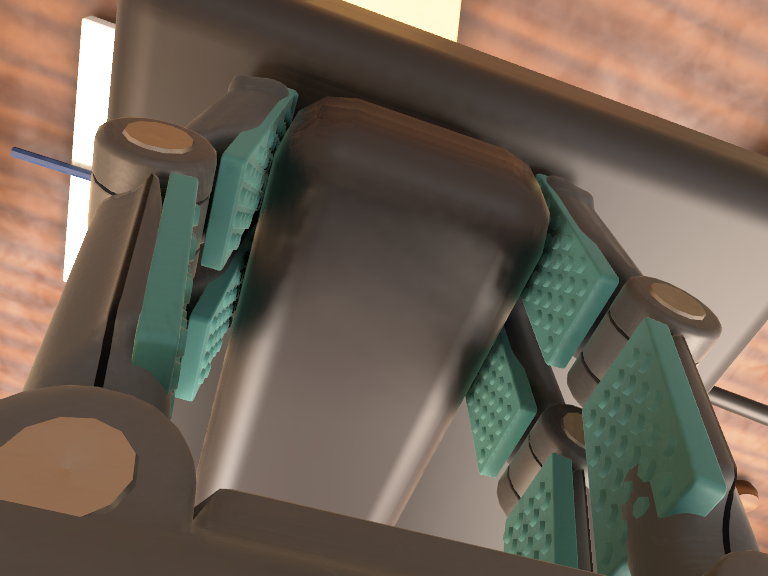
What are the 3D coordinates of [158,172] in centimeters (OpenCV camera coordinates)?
(-2.9, -1.5, 7.6)

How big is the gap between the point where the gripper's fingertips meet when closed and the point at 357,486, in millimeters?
53

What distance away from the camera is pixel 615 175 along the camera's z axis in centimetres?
13.6

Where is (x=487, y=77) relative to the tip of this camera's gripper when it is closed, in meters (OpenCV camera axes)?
(0.023, -0.041, 0.002)

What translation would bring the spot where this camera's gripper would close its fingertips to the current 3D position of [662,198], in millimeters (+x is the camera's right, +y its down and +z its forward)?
(65, -15, 9)

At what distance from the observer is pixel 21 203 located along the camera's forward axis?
616 millimetres

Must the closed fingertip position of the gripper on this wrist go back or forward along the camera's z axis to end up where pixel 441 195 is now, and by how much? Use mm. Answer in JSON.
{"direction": "back", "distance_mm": 26}

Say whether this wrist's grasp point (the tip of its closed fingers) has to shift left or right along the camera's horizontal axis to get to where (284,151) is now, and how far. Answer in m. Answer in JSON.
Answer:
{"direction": "left", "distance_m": 0.018}

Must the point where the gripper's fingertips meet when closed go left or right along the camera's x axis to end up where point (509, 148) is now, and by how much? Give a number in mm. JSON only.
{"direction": "right", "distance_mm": 28}

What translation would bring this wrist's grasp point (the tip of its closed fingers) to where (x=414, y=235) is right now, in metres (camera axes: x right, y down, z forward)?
(0.005, -0.004, -0.024)

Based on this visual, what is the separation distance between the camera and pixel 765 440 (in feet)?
2.556

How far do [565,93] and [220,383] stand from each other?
10.5cm

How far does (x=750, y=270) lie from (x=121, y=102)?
0.154 meters

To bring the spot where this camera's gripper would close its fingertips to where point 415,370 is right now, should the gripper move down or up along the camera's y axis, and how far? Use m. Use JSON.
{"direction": "down", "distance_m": 0.022}

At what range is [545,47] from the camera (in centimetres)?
52.6

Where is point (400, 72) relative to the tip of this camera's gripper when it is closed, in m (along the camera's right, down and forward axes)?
(0.004, -0.040, -0.003)

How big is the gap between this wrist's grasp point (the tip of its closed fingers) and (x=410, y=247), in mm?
23

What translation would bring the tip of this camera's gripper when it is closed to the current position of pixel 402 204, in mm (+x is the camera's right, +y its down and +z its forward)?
(3, -9, -26)

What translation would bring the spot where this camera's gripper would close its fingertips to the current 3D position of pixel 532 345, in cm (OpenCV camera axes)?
(3.2, 1.8, 0.1)

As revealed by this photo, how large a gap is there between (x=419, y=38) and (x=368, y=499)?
0.109m
